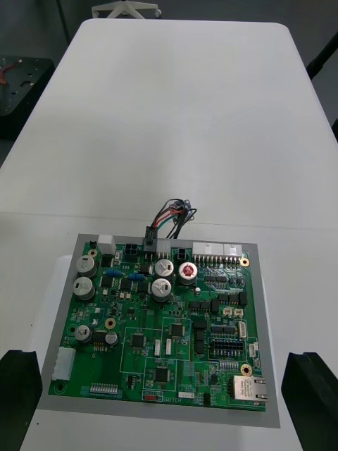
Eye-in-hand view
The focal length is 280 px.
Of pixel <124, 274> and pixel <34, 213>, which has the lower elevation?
It's pixel <34, 213>.
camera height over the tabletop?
The camera is at 387 millimetres.
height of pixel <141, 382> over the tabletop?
Its height is 128 millimetres.
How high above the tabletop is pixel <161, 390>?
It's 128 millimetres up.
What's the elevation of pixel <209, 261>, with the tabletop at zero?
It's 137 millimetres up.
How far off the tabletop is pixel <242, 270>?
Its height is 134 millimetres.
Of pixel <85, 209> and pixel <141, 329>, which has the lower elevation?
It's pixel <85, 209>.
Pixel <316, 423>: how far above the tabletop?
Its height is 289 millimetres.
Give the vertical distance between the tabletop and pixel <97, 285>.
It's 132 millimetres up.
